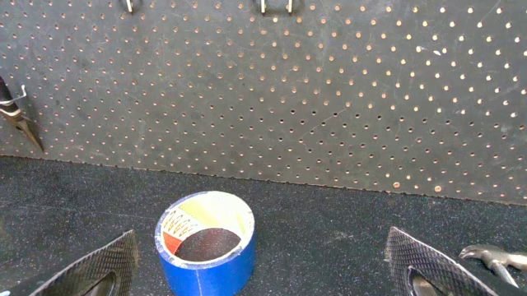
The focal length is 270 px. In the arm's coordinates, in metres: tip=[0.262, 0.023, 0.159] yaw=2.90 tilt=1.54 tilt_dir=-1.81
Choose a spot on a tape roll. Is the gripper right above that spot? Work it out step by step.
Tape roll: pixel (208, 272)
Where the gripper would land: below the picture
Offset right in the picture ≈ -0.041 m
Offset up in the picture ≈ 0.061 m
Picture right, in the arm's axes = (cos(yaw), sin(yaw)) = (cos(2.90), sin(2.90)) = (-0.971, 0.239)
Picture up, in the arm's axes = (-sin(yaw), cos(yaw)) = (-0.239, -0.971)
Move = offset right · picture right + offset up · picture up = -0.041 · (-0.971, 0.239) + 0.061 · (-0.239, -0.971) = (0.025, -0.069) m
Goal = tip + move = (0.262, 0.023) + (0.025, -0.069) = (0.287, -0.046) m
Distance to move = √(0.025² + (-0.069)²) = 0.073 m
Lined up (within 0.02 m)? 0.073 ≥ 0.02, so no
